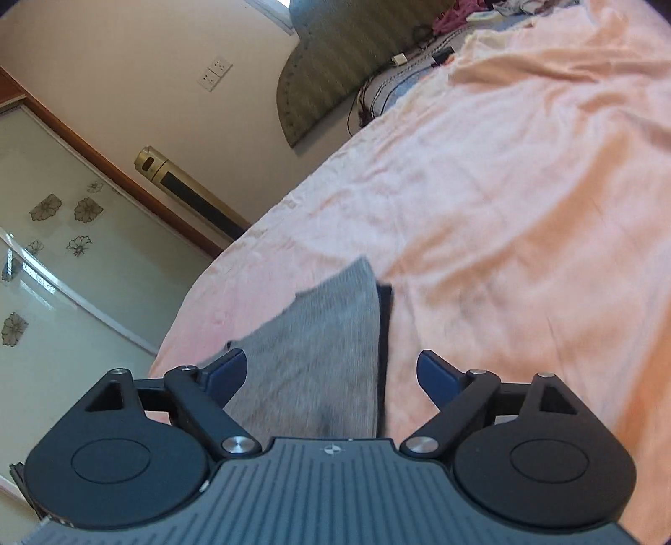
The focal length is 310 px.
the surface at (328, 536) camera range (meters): 0.035
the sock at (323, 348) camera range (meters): 0.285
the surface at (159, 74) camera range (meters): 1.075
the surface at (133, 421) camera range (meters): 0.055
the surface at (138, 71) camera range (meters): 1.039
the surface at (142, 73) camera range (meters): 1.055
